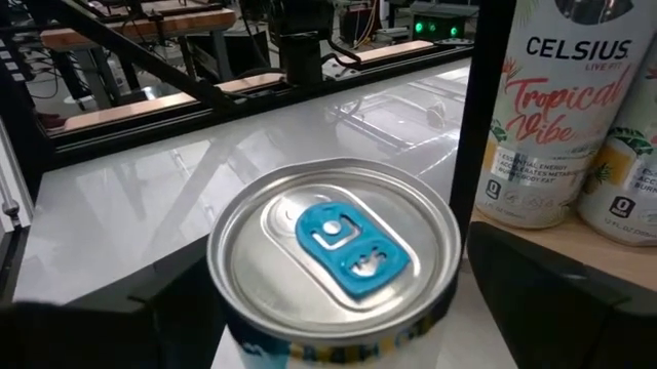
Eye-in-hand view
1. Tell the distance of the fingers tips to the can seen at <334, 242>. In inches, please.
1.8 inches
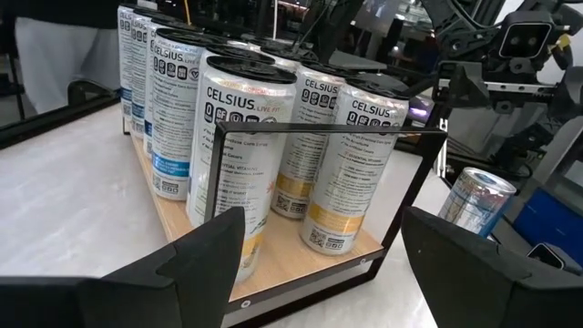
2. Tell the distance of the fingers tips to the black-topped can seen at <248, 92>. In inches, please.
3.2 inches
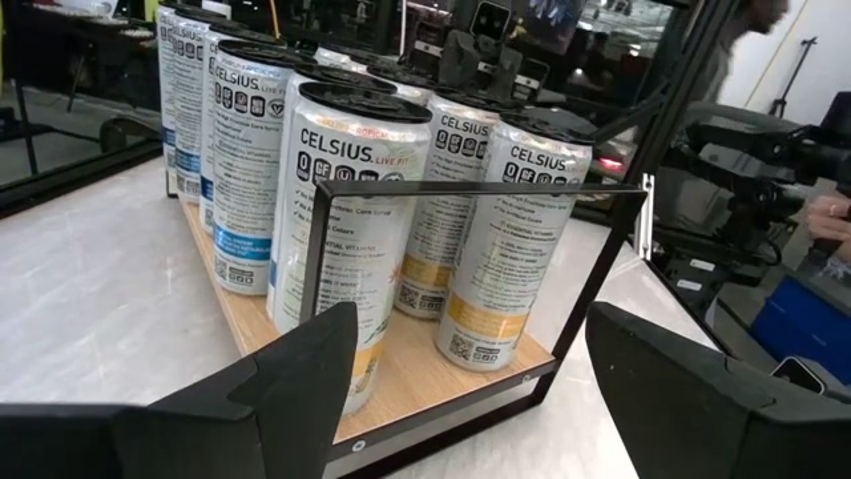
3. Tell the distance of the fingers tips to the can seen at <539, 153>. In inches, please.
5.1 inches
